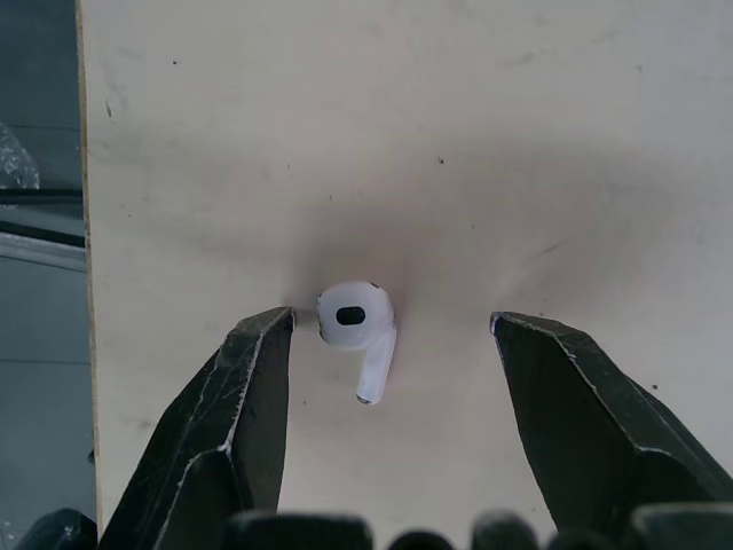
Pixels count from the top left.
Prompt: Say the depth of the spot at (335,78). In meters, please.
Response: Approximately 0.091 m

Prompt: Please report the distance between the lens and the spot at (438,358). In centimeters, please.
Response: Approximately 10.9 cm

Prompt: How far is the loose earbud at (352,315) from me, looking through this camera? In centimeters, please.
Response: Approximately 10.1 cm

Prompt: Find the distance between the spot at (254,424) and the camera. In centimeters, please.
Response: Approximately 7.0 cm

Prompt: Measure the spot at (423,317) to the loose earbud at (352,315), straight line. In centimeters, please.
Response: Approximately 1.7 cm

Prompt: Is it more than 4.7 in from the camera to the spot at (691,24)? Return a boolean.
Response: False

